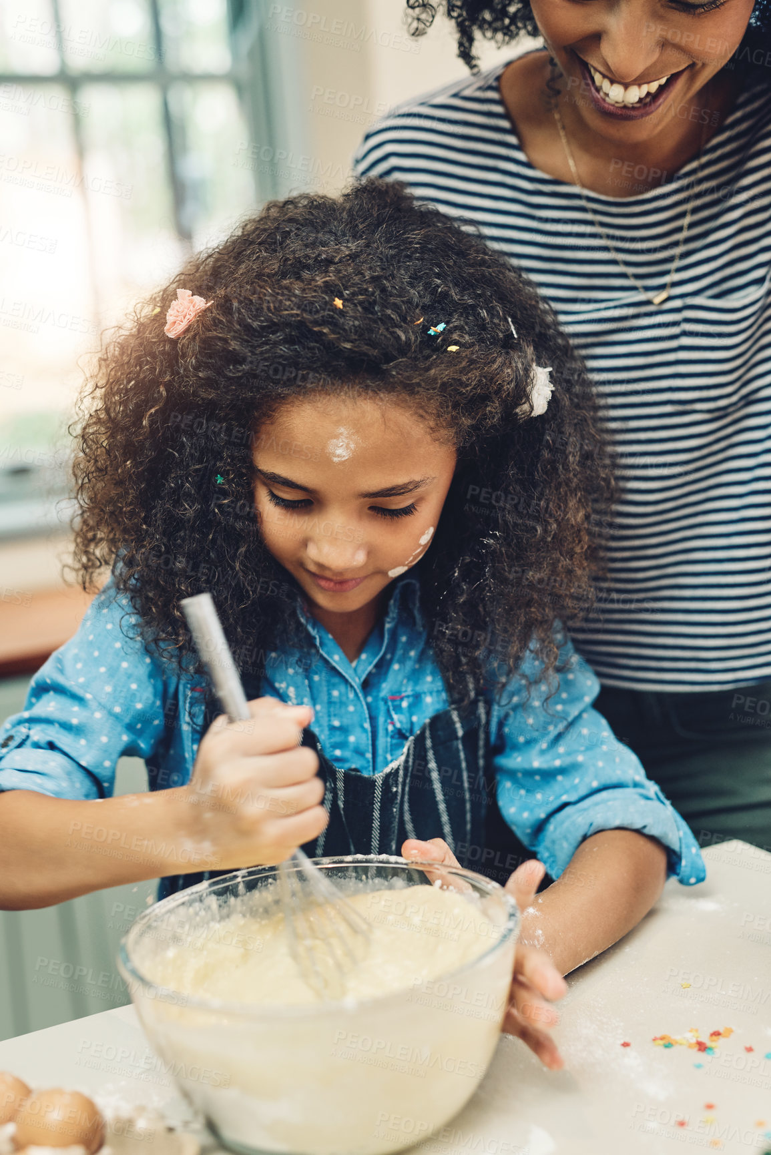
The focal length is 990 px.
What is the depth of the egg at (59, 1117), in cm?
58.4
